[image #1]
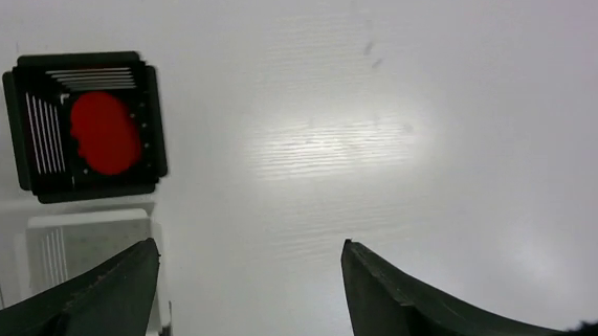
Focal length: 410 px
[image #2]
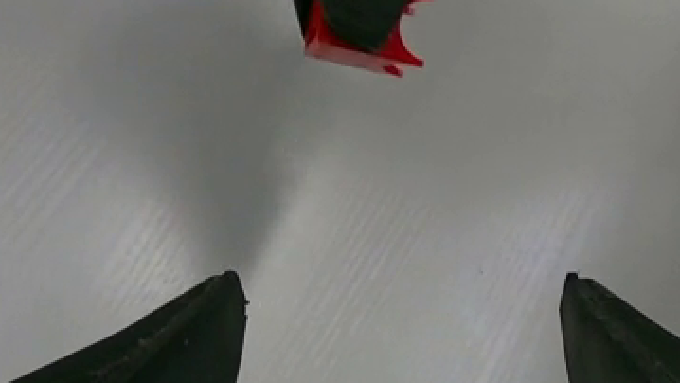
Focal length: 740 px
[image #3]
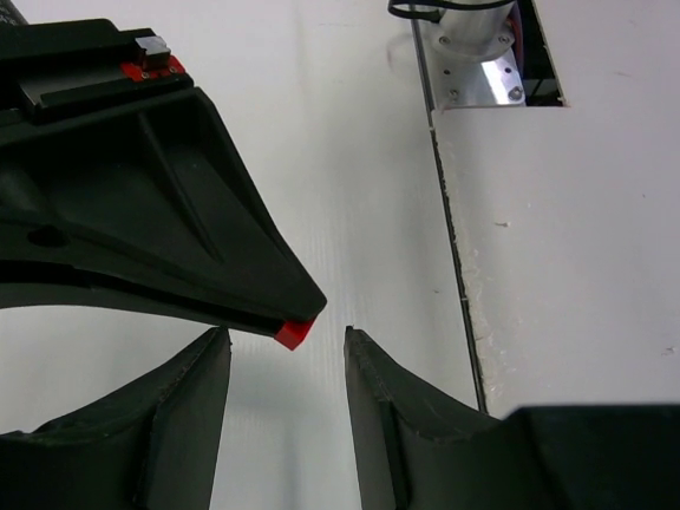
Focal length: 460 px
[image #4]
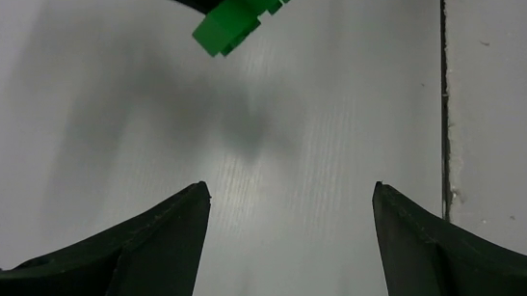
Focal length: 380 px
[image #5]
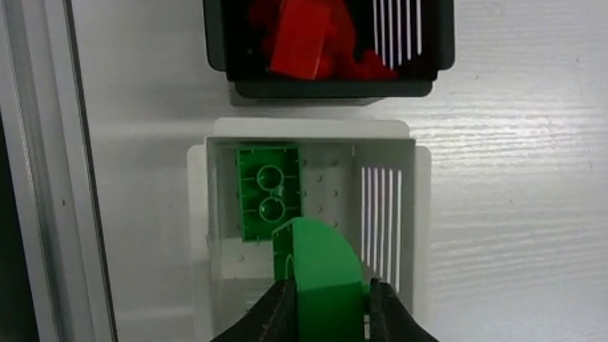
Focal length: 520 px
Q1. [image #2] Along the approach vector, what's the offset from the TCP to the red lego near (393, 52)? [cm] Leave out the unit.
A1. 4.1

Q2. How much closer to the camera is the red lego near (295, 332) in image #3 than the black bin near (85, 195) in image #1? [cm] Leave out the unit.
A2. 10.1

